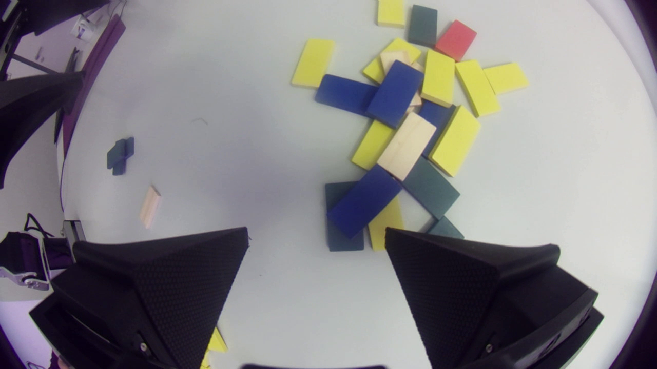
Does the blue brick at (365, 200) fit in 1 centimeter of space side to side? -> no
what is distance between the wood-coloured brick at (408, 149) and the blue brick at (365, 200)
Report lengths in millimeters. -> 39 millimeters
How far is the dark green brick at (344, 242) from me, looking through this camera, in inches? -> 5.4 inches
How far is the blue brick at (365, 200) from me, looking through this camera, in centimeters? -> 13.1 centimeters
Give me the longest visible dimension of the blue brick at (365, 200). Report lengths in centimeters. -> 4.3 centimeters
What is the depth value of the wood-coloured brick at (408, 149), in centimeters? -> 12.9 centimeters
